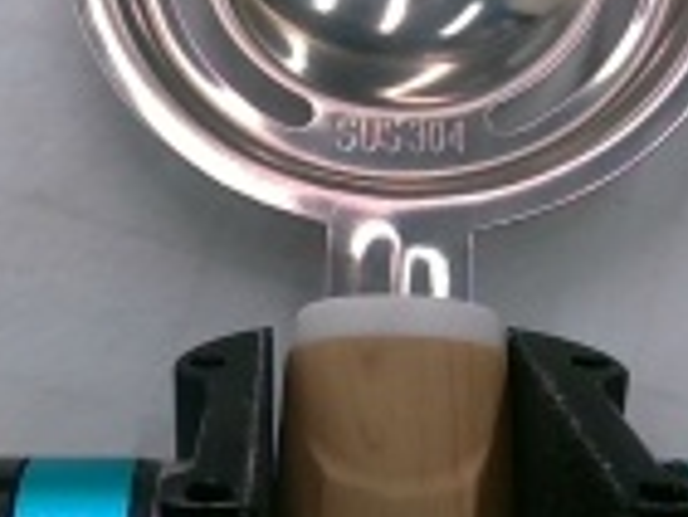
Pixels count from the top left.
Which one is more distant from the lens: the spot at [563, 460] or the spot at [75, 402]?
spot at [75, 402]
Camera-to-spot at [539, 490] range (inches)? Just the number.
3.2
What is the depth value of the spot at [119, 109] (inches)? Just the number.
4.9
In this picture, how far from the camera is the spot at [602, 21] (inches)? Just the number.
4.2
How far does the spot at [75, 402] sit from the spot at [602, 21] (inches)? Just the number.
2.6
Which one is more distant from the lens: the spot at [617, 202] or the spot at [422, 236]?
spot at [617, 202]
